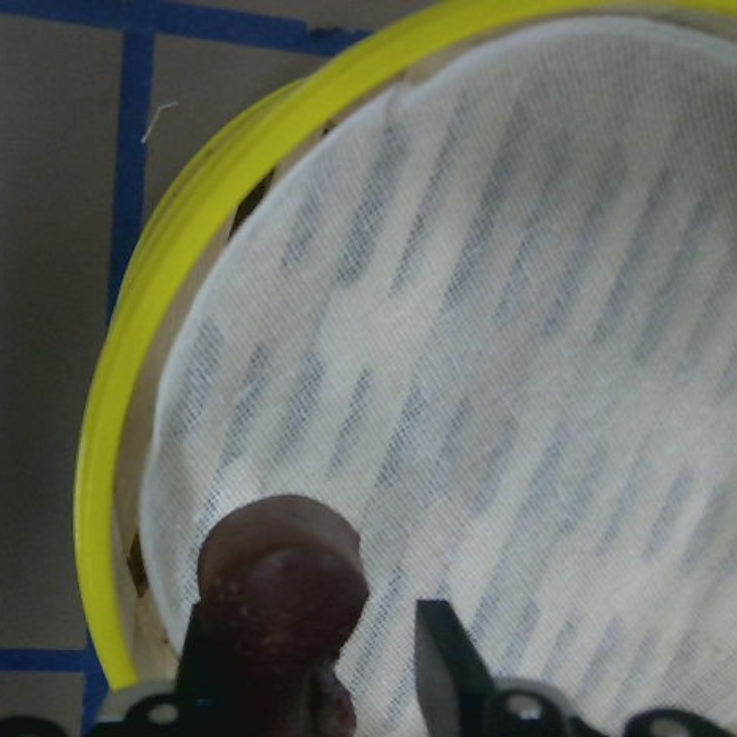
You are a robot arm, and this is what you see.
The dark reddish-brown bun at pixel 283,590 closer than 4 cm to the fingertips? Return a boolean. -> true
